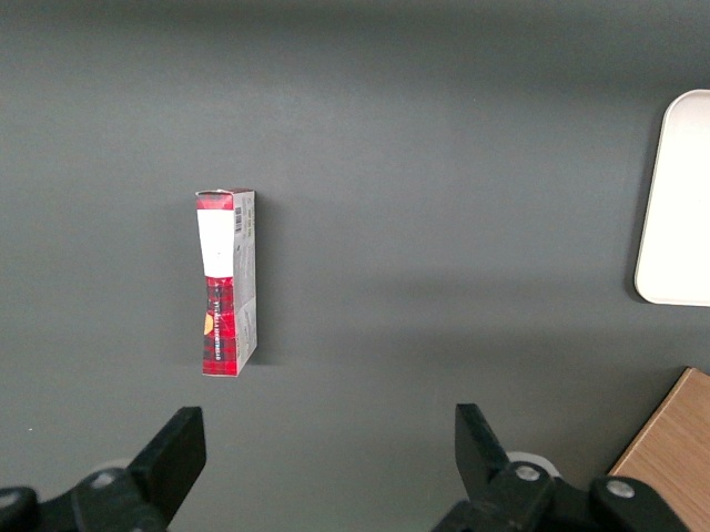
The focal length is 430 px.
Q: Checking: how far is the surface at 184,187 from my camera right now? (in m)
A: 0.511
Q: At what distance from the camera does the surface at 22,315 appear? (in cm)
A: 54.3
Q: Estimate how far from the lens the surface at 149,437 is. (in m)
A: 0.620
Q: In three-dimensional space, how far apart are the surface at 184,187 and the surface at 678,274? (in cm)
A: 61.9
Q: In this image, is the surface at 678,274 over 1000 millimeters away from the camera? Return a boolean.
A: false
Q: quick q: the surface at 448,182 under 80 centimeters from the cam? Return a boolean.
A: true
